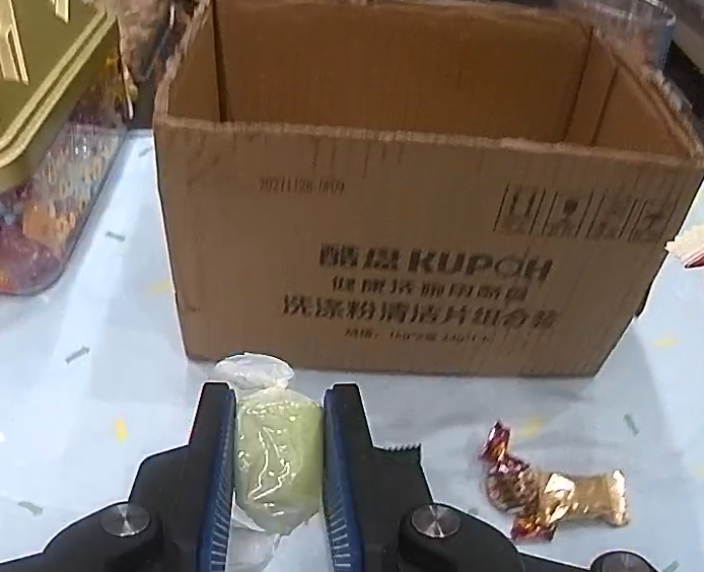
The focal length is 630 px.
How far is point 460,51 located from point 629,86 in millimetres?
101

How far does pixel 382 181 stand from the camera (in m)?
0.23

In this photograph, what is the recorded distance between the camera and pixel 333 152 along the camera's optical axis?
22.3 centimetres

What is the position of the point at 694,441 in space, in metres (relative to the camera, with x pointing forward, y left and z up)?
(0.311, -0.197, -0.090)

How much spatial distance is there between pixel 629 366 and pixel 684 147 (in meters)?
0.14

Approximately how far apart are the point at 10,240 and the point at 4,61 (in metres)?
0.10

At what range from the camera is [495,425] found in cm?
29.3

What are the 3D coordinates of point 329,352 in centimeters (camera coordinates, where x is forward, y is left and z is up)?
(31.5, 1.1, -3.4)

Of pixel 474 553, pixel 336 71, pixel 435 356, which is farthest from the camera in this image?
pixel 336 71

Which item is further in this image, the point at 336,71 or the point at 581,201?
the point at 336,71

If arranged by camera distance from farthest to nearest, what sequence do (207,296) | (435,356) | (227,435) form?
(435,356) → (207,296) → (227,435)

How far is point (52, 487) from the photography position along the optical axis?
0.872 feet

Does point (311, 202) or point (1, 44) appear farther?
point (1, 44)

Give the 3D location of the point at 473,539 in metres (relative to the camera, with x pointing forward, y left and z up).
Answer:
(0.078, -0.017, -0.034)

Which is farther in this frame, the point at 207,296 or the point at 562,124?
the point at 562,124

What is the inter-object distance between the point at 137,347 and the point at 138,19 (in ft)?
1.34

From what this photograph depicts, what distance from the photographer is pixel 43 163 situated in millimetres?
316

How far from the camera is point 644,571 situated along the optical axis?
0.07 meters

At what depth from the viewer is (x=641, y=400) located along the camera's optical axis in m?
0.33

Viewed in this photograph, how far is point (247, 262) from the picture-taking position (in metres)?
0.27

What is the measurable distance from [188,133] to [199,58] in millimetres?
98

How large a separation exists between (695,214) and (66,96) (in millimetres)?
461

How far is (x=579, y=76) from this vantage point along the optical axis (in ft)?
1.15
